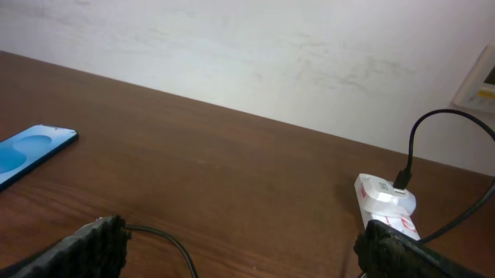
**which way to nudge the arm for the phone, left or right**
Left!

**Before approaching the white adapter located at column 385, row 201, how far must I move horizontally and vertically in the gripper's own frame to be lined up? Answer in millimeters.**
It's 186 mm to the right and 144 mm down.

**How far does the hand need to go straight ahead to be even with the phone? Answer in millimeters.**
250 mm from the fingertips.

